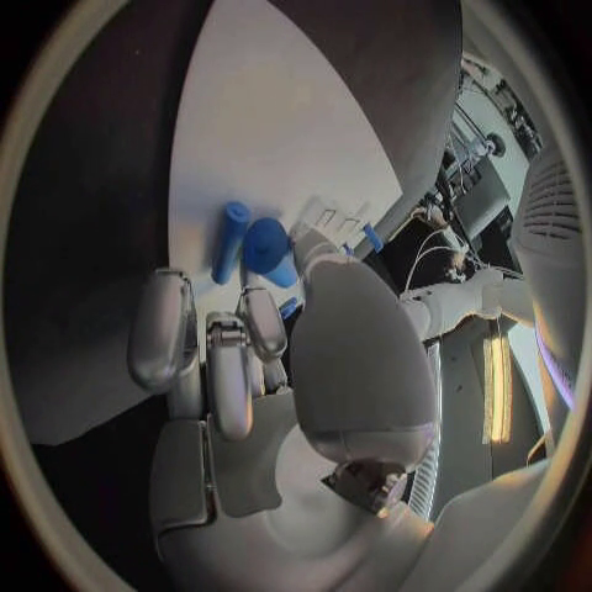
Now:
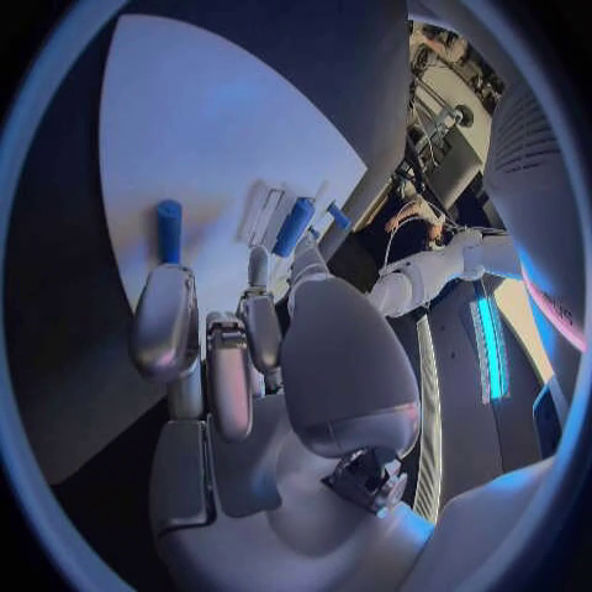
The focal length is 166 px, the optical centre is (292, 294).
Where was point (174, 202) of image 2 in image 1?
[241, 205]
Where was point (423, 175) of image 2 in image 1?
[452, 204]
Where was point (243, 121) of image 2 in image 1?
[315, 140]
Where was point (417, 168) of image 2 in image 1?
[446, 195]
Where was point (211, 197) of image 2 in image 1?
[272, 205]
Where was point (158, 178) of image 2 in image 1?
[230, 177]
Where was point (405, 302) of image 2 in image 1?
[422, 330]
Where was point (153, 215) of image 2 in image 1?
[219, 215]
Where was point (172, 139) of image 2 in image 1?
[251, 142]
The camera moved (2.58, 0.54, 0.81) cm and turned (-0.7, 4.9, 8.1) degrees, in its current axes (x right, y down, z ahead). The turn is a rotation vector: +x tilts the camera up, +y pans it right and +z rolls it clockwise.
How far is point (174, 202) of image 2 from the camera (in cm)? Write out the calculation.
Match in image 1: (241, 205)
Lens distortion: too large to triangulate
Depth ≈ 7.5 cm
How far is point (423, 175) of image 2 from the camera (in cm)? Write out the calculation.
Match in image 1: (452, 204)
Lens distortion: too large to triangulate
Depth ≈ 52.0 cm
